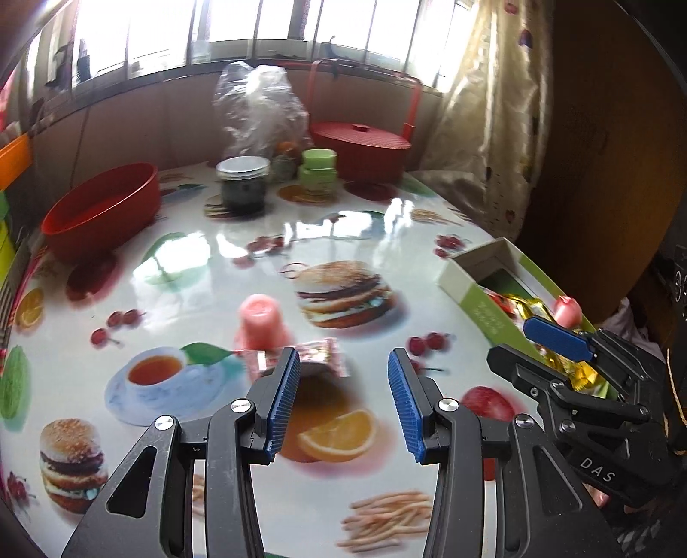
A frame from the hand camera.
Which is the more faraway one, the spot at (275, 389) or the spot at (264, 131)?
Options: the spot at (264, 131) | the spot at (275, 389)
the spot at (264, 131)
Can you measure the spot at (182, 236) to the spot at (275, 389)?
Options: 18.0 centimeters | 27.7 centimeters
27.7 centimeters
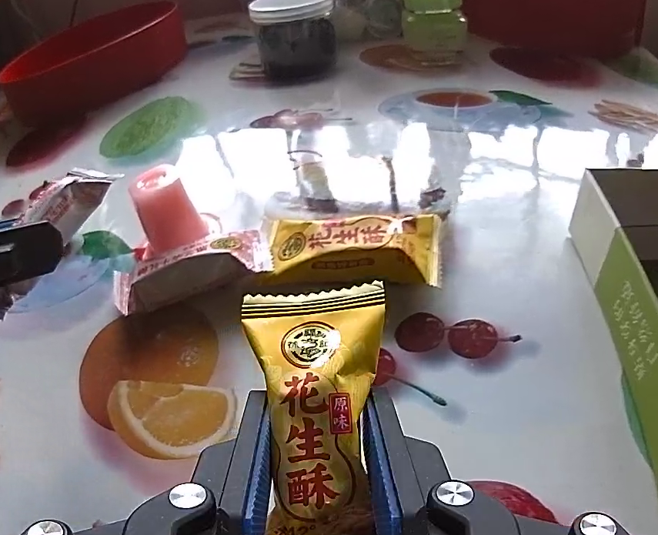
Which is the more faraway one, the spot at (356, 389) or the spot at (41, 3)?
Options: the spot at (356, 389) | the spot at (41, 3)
the spot at (41, 3)
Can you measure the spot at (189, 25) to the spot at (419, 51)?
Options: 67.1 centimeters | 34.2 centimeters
34.2 centimeters
